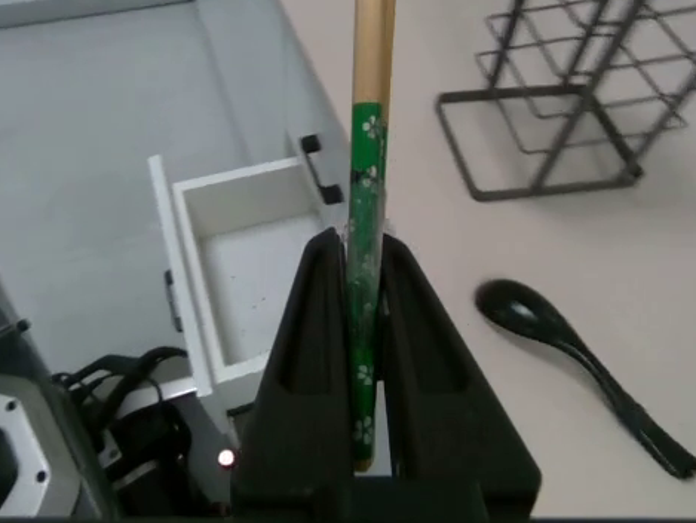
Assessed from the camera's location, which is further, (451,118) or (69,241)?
(69,241)

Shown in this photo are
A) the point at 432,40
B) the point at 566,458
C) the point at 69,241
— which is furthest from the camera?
the point at 69,241

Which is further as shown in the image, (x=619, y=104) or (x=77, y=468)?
(x=619, y=104)

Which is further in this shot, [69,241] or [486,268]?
[69,241]

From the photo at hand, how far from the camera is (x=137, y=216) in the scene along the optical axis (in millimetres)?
1268

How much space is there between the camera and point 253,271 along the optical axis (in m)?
0.806

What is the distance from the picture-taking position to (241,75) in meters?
1.066

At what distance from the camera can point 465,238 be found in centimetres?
37.0

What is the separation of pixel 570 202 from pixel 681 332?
0.122 meters

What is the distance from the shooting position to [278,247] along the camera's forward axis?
82.4 cm

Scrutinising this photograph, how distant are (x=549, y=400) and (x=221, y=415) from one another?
482 millimetres

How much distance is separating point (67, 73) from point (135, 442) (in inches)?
50.05

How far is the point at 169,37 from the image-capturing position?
157.3cm

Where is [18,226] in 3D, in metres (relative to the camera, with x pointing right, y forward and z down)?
(-0.899, 1.257, -0.095)

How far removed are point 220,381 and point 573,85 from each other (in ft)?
1.638

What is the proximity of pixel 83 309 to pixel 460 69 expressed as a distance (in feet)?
3.501

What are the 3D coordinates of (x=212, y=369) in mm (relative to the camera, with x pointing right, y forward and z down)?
(-166, 580, 132)

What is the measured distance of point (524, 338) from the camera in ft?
1.098

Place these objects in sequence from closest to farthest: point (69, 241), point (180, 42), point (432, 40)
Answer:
point (432, 40) → point (69, 241) → point (180, 42)

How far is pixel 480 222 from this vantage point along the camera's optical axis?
14.92 inches

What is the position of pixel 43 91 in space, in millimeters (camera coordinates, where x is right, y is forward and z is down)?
(-972, 1475, -543)

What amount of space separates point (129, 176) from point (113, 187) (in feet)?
0.182

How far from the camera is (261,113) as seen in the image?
0.935 meters
